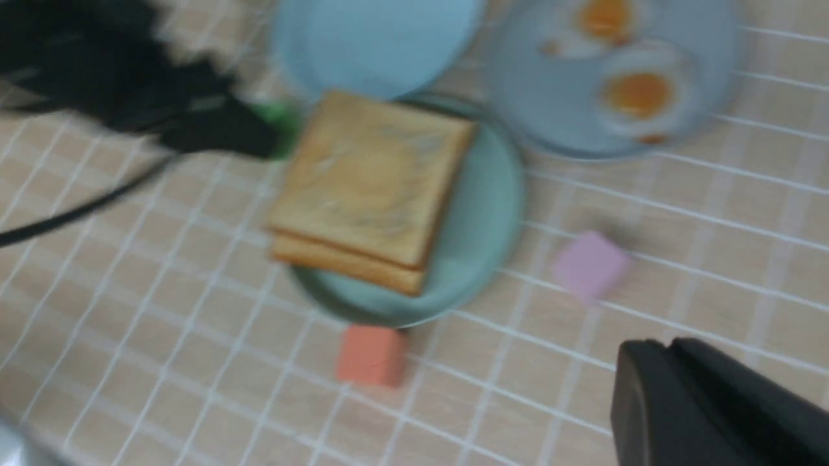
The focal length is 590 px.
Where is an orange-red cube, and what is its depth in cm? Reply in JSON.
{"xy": [375, 345], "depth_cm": 39.2}
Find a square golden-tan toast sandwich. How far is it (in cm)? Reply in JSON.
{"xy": [381, 151], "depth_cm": 42.3}
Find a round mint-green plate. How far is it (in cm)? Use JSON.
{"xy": [484, 212], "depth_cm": 44.0}
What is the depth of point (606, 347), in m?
0.389
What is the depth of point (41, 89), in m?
0.264
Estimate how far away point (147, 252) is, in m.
0.503
